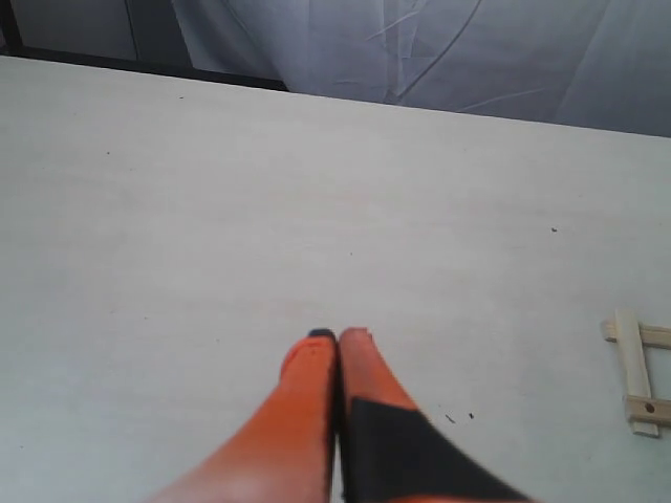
[INFO] range to pixel (x=218, y=402): 40 centimetres.
[INFO] viewer distance to pixel (x=506, y=40): 74 centimetres.
[INFO] depth reading for pixel (x=553, y=408): 42 centimetres.
[INFO] pixel (x=234, y=127) → pixel (x=553, y=408) length: 45 centimetres.
[INFO] pixel (x=70, y=442) camera distance: 37 centimetres.
[INFO] pixel (x=234, y=127) depth value: 62 centimetres.
[INFO] depth reading for pixel (x=185, y=305): 45 centimetres.
